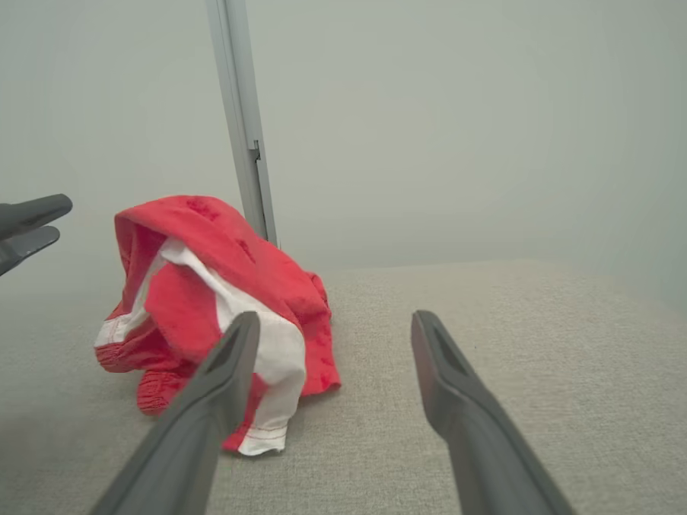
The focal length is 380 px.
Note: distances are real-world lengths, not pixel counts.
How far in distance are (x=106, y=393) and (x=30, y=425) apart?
0.051 metres

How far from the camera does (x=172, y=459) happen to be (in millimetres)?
59

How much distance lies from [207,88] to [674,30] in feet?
2.559

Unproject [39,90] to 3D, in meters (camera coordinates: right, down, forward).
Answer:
(-0.552, -0.306, 0.671)

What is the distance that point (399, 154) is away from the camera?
71.3 centimetres

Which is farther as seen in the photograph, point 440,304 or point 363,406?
point 440,304

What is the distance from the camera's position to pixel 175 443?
6.2 centimetres

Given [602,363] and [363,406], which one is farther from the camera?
[602,363]

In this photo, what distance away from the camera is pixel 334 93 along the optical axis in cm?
67.7

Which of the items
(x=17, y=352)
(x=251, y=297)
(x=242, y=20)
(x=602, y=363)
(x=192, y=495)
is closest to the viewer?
(x=192, y=495)

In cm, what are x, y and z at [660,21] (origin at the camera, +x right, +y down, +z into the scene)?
(50.6, -37.6, 62.0)

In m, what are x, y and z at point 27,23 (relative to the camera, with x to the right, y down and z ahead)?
(-0.542, -0.403, 0.633)

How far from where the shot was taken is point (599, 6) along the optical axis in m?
0.618

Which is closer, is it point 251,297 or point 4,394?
point 251,297

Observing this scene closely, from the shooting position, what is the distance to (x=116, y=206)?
75.2cm

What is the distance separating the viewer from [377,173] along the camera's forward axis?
2.383 ft

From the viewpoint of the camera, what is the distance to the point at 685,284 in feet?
2.572

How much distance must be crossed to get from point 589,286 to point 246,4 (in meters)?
0.654

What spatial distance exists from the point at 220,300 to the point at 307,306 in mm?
78

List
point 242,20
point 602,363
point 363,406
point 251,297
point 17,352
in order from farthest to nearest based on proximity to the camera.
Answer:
point 242,20, point 17,352, point 602,363, point 363,406, point 251,297

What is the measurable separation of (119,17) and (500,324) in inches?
29.87

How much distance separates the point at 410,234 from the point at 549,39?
39.0 centimetres

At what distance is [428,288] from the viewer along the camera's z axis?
16.59 inches
